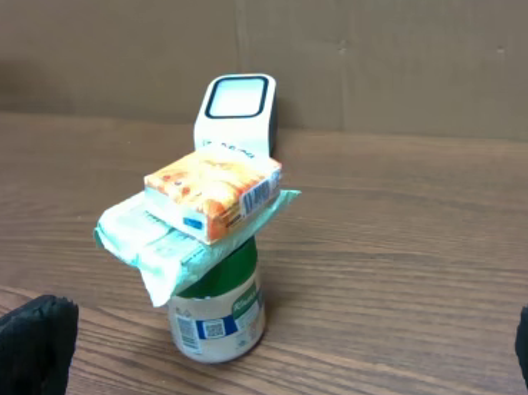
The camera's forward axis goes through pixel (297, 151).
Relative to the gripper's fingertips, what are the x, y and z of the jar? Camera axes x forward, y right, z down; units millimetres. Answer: 195, -50, 63
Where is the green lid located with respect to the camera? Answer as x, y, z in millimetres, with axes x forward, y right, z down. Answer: 289, -40, 74
